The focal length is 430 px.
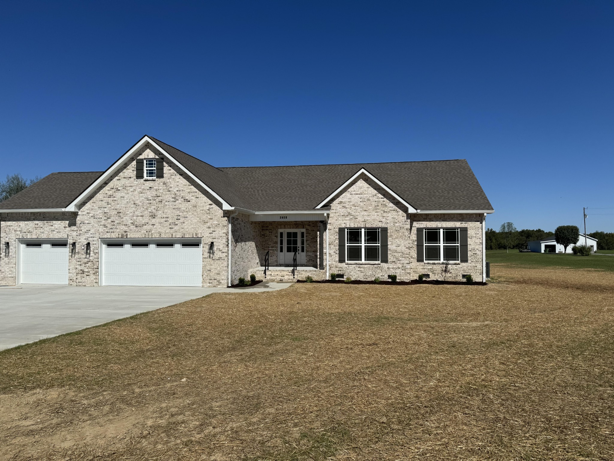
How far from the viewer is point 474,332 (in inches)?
392

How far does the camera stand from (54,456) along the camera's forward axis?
432cm

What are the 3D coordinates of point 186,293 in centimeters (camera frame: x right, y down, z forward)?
(-494, 256, 1772)

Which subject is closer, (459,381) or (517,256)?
(459,381)

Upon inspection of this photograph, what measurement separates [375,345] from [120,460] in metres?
5.54

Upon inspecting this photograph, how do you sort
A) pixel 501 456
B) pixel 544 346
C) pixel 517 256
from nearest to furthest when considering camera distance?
pixel 501 456 < pixel 544 346 < pixel 517 256

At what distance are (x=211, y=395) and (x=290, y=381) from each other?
4.06ft

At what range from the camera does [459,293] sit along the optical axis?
56.9ft

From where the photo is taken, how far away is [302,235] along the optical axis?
79.5 ft

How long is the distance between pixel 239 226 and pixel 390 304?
941 centimetres

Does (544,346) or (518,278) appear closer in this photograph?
(544,346)

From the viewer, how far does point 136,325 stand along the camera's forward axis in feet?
35.7

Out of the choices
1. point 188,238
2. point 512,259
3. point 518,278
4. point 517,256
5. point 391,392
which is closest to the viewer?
point 391,392

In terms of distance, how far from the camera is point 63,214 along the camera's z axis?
842 inches

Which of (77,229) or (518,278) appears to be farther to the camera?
(518,278)

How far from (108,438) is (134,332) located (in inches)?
223

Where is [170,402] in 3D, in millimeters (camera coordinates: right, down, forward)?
(-1831, 2309, 5793)

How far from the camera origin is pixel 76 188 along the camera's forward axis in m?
23.9

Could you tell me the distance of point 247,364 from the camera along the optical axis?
7.59 m

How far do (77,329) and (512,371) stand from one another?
31.1ft

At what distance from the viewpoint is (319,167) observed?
92.7ft

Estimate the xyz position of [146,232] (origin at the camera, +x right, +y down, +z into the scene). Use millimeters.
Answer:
(-7557, 78, 20375)

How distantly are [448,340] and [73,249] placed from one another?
61.1ft
